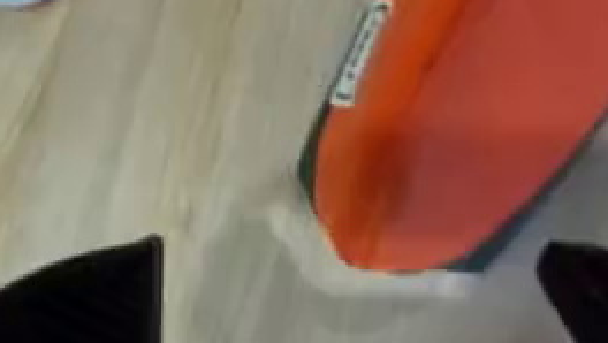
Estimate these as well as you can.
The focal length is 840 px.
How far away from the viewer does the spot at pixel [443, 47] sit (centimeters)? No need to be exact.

approximately 23 centimeters

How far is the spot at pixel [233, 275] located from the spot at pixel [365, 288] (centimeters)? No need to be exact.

approximately 5 centimeters

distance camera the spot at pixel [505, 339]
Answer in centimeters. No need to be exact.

approximately 31 centimeters

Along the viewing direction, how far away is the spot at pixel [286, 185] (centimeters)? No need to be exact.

approximately 33 centimeters

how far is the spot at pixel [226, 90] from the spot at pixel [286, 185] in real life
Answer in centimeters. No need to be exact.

approximately 5 centimeters

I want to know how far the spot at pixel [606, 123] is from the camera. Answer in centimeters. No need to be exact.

approximately 31 centimeters

